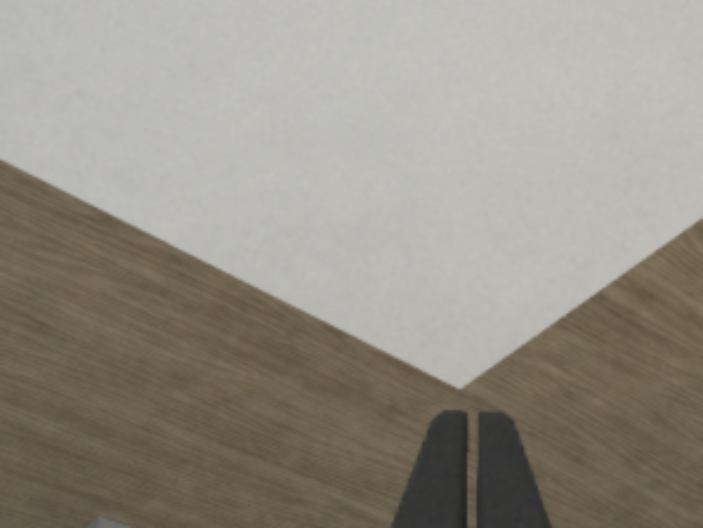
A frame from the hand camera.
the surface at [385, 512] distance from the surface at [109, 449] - 47 cm
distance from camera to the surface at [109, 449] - 171 cm
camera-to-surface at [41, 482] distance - 177 cm
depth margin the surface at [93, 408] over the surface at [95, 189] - 126 cm
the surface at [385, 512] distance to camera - 188 cm
